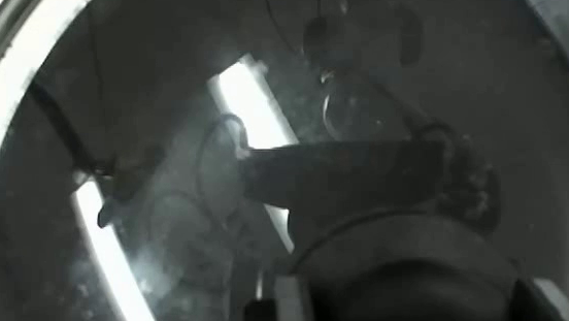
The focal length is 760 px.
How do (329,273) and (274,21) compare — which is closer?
(329,273)

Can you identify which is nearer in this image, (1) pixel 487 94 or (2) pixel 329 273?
(2) pixel 329 273

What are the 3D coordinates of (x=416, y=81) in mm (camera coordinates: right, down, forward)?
(36, -21, 209)

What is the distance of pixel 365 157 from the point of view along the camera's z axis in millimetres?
204

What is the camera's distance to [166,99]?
0.206 m

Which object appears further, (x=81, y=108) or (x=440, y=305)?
(x=81, y=108)

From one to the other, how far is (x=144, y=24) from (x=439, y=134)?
3.33 inches

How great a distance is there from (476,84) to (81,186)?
11.1cm

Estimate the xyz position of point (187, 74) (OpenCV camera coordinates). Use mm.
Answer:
(-26, -23, 207)

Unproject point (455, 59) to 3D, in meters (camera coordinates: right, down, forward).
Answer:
(0.046, -0.027, 0.210)

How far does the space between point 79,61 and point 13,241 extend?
0.053 meters

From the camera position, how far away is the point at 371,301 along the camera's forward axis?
156 millimetres

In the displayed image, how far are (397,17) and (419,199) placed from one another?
49 millimetres

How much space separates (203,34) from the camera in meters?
0.207

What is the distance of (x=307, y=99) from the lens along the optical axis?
0.206 m

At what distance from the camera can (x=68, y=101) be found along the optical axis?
20.7cm

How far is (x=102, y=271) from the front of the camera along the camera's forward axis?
0.674ft

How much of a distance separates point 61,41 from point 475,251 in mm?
121

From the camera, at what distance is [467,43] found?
210 millimetres

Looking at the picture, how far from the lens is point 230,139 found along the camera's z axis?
0.205m
